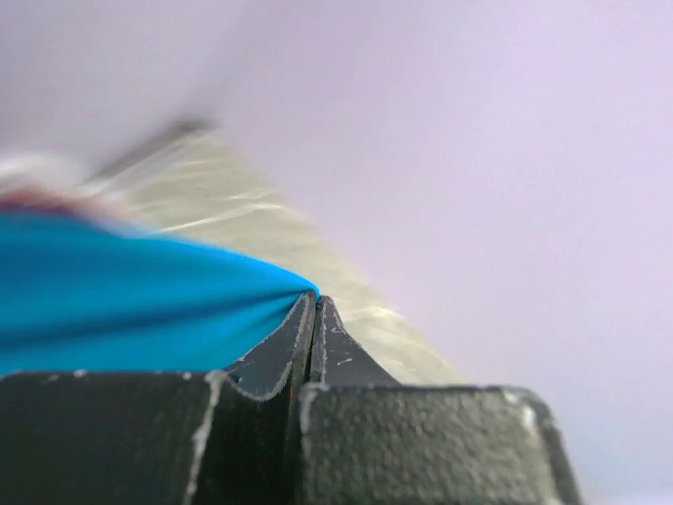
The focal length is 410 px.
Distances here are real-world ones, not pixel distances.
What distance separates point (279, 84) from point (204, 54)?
0.429ft

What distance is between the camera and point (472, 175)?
1.934 ft

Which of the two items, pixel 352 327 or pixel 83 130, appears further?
pixel 352 327

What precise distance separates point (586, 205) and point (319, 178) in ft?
1.301

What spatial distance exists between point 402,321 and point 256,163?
39.3 cm

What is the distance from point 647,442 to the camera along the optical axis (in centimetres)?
75.2

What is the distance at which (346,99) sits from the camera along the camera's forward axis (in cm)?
59.5

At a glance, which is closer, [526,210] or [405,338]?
[526,210]

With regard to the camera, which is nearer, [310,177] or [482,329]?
[310,177]

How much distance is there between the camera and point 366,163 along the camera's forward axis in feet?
2.107

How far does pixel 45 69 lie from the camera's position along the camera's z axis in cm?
32.3

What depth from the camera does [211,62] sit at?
556 millimetres

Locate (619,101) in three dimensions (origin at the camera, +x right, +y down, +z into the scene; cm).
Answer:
(33.1, -17.8, 47.3)

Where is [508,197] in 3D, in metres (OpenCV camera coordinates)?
(0.249, -0.083, 0.589)

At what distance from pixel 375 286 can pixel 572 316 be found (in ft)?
1.083

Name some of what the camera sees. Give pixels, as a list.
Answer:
- teal-blue t-shirt (116,289)

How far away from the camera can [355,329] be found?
689mm

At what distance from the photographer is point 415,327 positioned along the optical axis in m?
0.795
